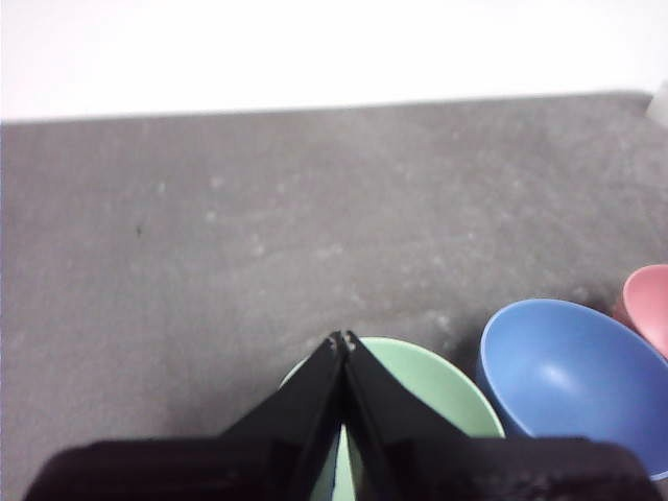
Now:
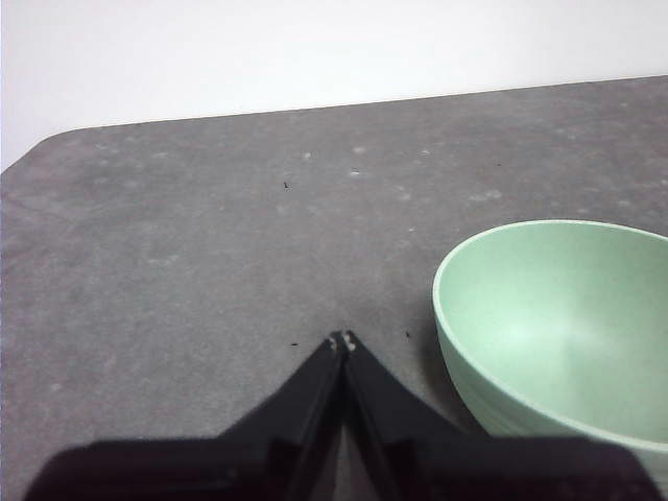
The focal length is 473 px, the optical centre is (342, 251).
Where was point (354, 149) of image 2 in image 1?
[211, 181]
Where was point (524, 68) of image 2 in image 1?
[376, 87]
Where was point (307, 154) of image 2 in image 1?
[162, 186]
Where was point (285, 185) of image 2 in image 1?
[138, 230]
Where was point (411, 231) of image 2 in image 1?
[262, 294]
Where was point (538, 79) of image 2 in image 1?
[388, 97]
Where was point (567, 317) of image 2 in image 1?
hidden
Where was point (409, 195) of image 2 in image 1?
[263, 248]
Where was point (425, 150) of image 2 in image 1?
[280, 186]
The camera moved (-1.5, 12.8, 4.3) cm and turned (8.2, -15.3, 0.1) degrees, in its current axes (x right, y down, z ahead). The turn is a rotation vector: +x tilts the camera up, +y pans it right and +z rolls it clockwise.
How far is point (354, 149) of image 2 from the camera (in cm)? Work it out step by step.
Match in image 1: (211, 181)
Lens distortion: small
Without the rotation = (211, 181) rotated by (-8.2, 15.3, -0.1) degrees = (341, 251)
Shift in y = 251 - 149 = 102 px
Pixels from centre = 251 - 251 = 0 px
Depth = (focal length × move down - pixels from centre × move ahead) / shift = (473 × 12.8 - 0 × 4.3) / 102 = (6054.4 - 0) / 102 = 6054.4 / 102 = 59.4 cm
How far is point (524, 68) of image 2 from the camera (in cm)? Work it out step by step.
Match in image 1: (376, 87)
Lens distortion: small
Without the rotation = (376, 87) rotated by (-8.2, 15.3, -0.1) degrees = (505, 153)
Shift in y = 153 - 68 = 85 px
Pixels from centre = 153 - 251 = -98 px
Depth = (focal length × move down - pixels from centre × move ahead) / shift = (473 × 12.8 - (-98) × 4.3) / 85 = (6054.4 - (-421.4)) / 85 = 6475.8 / 85 = 76.2 cm
